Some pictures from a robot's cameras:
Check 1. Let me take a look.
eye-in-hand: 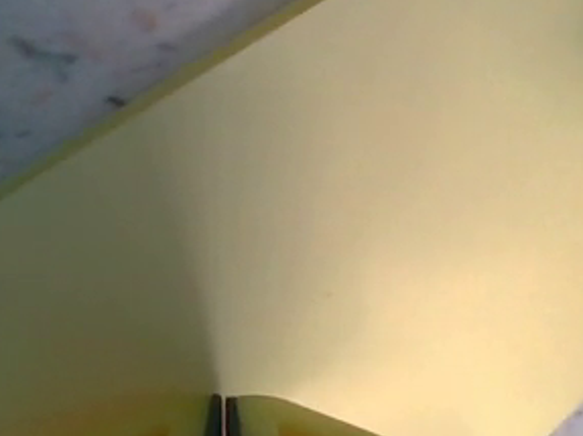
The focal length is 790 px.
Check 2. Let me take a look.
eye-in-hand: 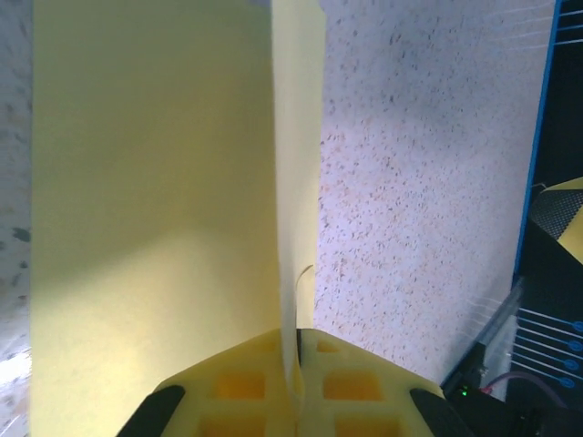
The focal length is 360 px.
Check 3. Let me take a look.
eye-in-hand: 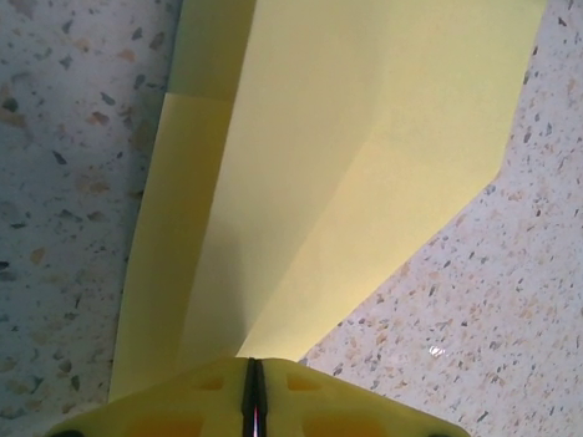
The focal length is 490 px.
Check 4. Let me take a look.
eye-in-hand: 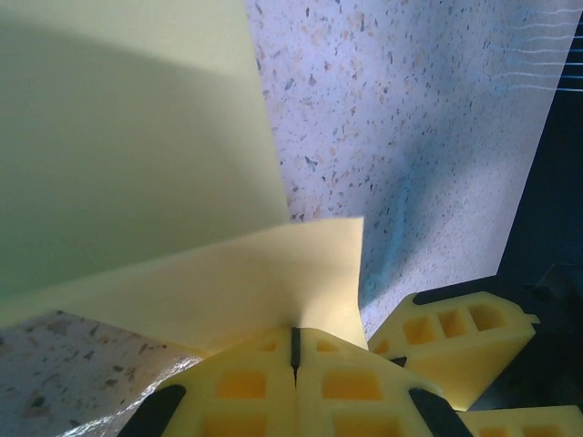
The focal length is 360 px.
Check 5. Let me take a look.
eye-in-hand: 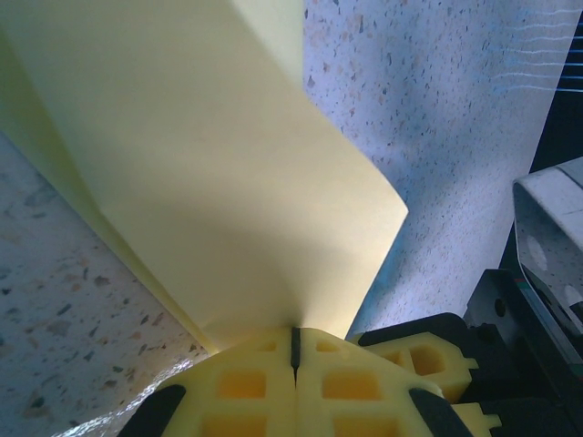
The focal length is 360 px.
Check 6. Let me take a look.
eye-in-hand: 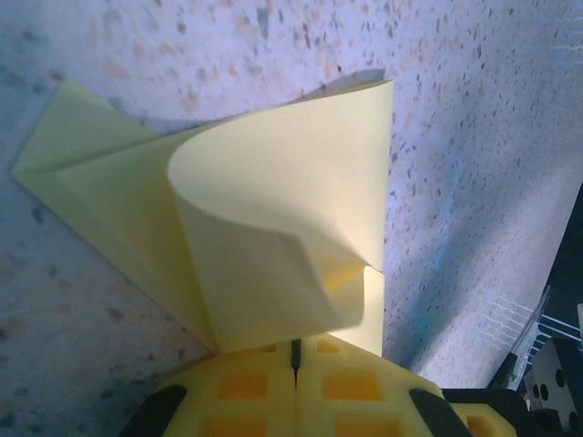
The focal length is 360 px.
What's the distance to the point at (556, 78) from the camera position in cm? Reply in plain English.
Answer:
The distance from the camera to the point at (556, 78) comes out to 21.9 centimetres.
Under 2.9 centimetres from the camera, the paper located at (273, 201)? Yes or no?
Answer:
no
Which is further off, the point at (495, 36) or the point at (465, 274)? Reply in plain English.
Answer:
From the camera's viewpoint, the farther of the point at (495, 36) and the point at (465, 274) is the point at (465, 274).
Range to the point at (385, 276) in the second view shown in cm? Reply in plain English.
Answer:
The range from the camera to the point at (385, 276) in the second view shown is 24.3 centimetres.
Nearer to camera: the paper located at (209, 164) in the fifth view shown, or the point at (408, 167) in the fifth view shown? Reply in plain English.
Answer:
Between the paper located at (209, 164) in the fifth view shown and the point at (408, 167) in the fifth view shown, the one more in the foreground is the paper located at (209, 164) in the fifth view shown.
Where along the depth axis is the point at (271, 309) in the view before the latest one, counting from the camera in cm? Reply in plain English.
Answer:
The distance between the lens and the point at (271, 309) in the view before the latest one is 9.2 centimetres.
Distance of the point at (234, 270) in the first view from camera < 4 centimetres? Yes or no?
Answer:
no
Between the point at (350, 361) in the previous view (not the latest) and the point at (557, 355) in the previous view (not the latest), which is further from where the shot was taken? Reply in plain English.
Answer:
Seen from the camera, of the point at (557, 355) in the previous view (not the latest) and the point at (350, 361) in the previous view (not the latest) the further one is the point at (557, 355) in the previous view (not the latest).
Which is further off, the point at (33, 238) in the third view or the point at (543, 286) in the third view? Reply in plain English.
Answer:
Checking the point at (33, 238) in the third view against the point at (543, 286) in the third view, the farther from the camera turns out to be the point at (543, 286) in the third view.
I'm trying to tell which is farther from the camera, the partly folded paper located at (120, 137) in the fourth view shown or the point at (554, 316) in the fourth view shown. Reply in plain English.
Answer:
Checking the partly folded paper located at (120, 137) in the fourth view shown against the point at (554, 316) in the fourth view shown, the farther from the camera turns out to be the point at (554, 316) in the fourth view shown.
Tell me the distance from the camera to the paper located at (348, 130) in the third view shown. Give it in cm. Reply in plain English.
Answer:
Along the camera's viewing axis, the paper located at (348, 130) in the third view shown is 9.9 centimetres out.
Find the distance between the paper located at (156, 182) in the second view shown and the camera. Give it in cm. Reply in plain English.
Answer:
The paper located at (156, 182) in the second view shown is at a depth of 11.5 centimetres.
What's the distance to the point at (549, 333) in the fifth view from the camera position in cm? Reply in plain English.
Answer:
The estimated depth of the point at (549, 333) in the fifth view from the camera is 11.8 centimetres.
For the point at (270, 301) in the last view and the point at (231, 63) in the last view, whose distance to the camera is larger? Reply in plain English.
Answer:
When the point at (270, 301) in the last view and the point at (231, 63) in the last view are compared by camera distance, the farther is the point at (270, 301) in the last view.
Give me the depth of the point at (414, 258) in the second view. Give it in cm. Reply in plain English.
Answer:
The distance from the camera to the point at (414, 258) in the second view comes out to 27.3 centimetres.
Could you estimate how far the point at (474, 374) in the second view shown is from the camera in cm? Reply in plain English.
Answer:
The point at (474, 374) in the second view shown is at a depth of 44.5 centimetres.
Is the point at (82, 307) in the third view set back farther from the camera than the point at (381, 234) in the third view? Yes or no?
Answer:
no
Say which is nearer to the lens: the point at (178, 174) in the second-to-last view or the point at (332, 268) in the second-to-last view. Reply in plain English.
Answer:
Between the point at (178, 174) in the second-to-last view and the point at (332, 268) in the second-to-last view, the one more in the foreground is the point at (178, 174) in the second-to-last view.
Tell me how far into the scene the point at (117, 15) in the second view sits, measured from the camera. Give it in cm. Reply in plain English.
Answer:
Along the camera's viewing axis, the point at (117, 15) in the second view is 9.9 centimetres out.
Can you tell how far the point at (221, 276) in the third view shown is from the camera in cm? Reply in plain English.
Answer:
The distance from the camera to the point at (221, 276) in the third view shown comes out to 9.1 centimetres.
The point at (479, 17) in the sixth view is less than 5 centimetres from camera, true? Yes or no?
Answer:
no
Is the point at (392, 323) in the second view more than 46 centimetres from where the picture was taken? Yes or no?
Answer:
no
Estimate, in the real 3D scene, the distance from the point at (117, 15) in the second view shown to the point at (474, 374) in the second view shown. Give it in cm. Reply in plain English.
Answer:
The straight-line distance between the point at (117, 15) in the second view shown and the point at (474, 374) in the second view shown is 51.3 centimetres.
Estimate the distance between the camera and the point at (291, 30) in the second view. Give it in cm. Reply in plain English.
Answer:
The z-distance from the camera to the point at (291, 30) in the second view is 14.5 centimetres.
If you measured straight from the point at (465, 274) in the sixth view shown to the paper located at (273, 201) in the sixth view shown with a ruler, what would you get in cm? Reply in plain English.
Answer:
The real-world distance between the point at (465, 274) in the sixth view shown and the paper located at (273, 201) in the sixth view shown is approximately 16.9 centimetres.
